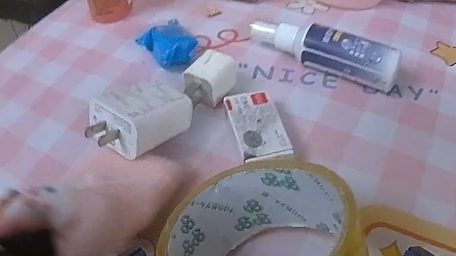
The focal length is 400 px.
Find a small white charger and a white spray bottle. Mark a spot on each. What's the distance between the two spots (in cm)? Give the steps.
Small white charger: at (212, 78), depth ≈ 26.3 cm
White spray bottle: at (330, 49), depth ≈ 28.2 cm
Gap across the image ≈ 8.6 cm
Depth gap = 28.2 - 26.3 = 1.9 cm
Distance = √(gap across the image² + depth gap²) = √(8.6² + 1.9²) = 8.8 cm
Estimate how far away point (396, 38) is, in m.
0.34
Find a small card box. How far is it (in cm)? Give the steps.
Location: (260, 126)
Edge pixels: (235, 135), (280, 117)
Size in pixels = √((280 - 235)² + (135 - 117)²) = 48 px
True size ≈ 3.1 cm
Distance from the camera = focal length × true size / size in pixels = 400 × 3.1 / 48 = 25.8 cm
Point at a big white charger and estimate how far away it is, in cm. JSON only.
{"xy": [142, 115], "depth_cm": 22.5}
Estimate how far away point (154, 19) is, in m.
0.35
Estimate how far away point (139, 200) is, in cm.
21.1
